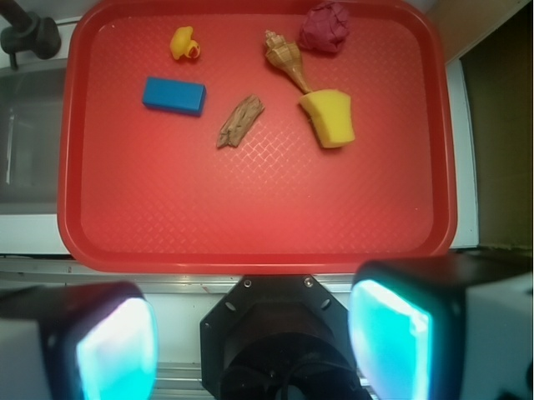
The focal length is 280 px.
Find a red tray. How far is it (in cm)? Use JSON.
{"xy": [258, 242], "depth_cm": 28.0}
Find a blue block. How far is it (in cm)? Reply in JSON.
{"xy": [173, 95], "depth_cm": 27.6}
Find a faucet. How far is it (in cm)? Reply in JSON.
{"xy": [24, 33], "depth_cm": 26.7}
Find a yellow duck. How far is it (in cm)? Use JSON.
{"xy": [184, 43], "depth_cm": 27.2}
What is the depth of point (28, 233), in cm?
28.5
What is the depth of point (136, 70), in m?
0.29
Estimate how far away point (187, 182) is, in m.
0.28
